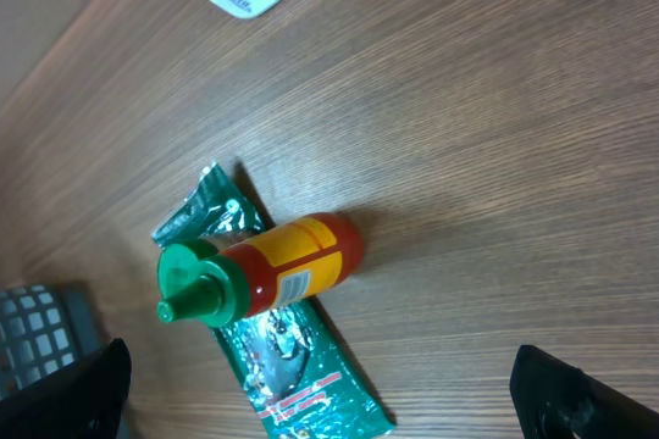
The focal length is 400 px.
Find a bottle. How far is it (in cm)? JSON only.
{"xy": [222, 284], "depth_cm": 21.6}
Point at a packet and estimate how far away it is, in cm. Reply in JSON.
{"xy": [313, 401], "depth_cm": 36.9}
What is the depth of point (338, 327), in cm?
36.4
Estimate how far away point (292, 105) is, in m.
0.358
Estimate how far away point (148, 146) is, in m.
0.471
